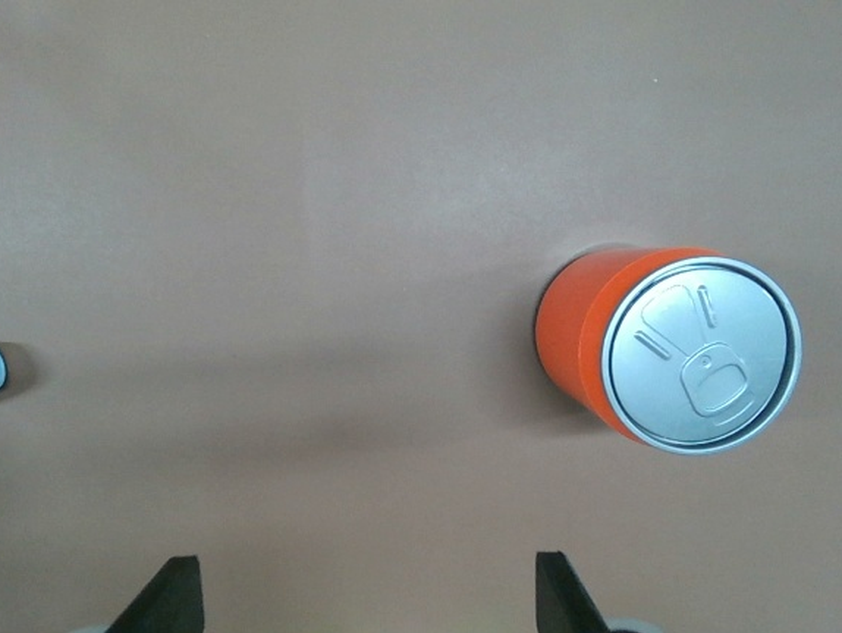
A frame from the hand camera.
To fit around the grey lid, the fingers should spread 16.3 cm.
